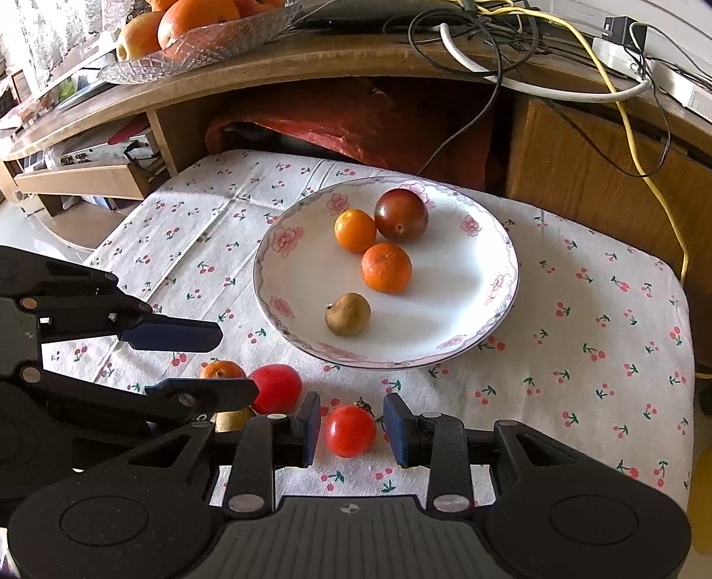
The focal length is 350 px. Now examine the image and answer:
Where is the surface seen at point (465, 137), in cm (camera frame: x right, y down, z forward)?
(14.0, -19.6, 40.4)

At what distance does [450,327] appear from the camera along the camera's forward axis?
215 millimetres

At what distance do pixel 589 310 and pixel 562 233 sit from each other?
76 mm

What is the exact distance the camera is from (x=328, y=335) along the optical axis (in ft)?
0.717

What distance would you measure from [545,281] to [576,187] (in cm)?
9.8

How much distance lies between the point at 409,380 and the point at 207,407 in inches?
4.79

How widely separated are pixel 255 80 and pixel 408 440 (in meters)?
0.319

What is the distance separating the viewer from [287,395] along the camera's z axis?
19.0 cm

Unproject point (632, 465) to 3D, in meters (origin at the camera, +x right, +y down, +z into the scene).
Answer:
(0.172, 0.103, 0.144)

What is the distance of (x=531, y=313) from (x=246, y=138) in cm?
37.9

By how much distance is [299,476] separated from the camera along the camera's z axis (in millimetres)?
173

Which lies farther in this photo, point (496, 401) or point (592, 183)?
point (592, 183)

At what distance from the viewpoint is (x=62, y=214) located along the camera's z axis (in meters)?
0.699

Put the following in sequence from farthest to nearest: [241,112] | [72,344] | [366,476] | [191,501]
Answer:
[241,112], [72,344], [366,476], [191,501]

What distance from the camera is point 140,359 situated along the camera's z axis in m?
0.227

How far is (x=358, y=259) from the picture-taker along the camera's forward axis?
267 mm

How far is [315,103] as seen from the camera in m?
0.374

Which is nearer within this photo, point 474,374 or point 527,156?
point 474,374

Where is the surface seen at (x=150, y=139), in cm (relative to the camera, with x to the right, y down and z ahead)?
(-26.9, -20.5, 37.5)

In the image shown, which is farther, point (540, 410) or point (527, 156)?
point (527, 156)

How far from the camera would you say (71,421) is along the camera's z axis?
0.265 ft

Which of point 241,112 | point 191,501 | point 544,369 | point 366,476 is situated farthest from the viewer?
point 241,112

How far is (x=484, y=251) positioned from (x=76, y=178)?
0.591m
